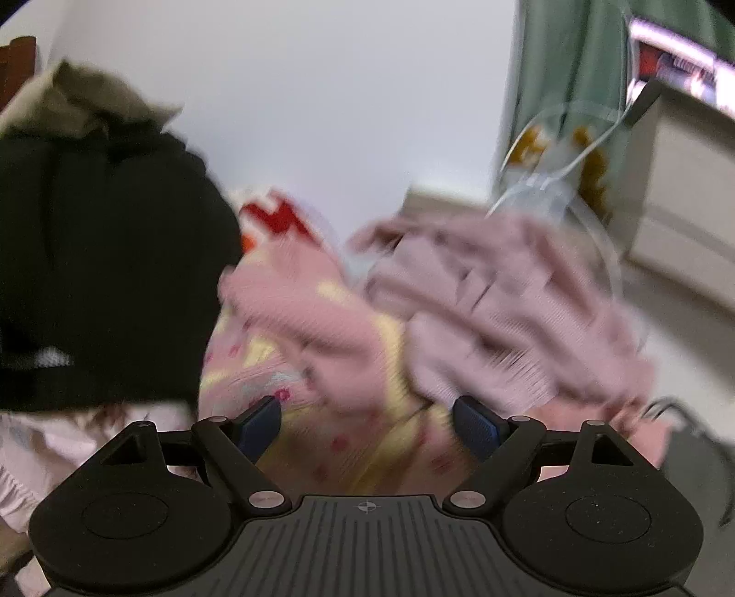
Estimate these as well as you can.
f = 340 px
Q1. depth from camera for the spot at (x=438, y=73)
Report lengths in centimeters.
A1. About 23.5 centimeters.

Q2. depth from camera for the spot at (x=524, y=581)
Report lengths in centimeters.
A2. About 3.7 centimeters.

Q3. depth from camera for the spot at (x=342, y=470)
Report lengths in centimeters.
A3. About 12.9 centimeters.

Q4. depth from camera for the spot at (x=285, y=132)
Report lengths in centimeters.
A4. About 29.6 centimeters.

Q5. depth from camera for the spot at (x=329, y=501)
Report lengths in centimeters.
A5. About 6.1 centimeters.

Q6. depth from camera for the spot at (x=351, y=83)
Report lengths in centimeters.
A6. About 25.9 centimeters.

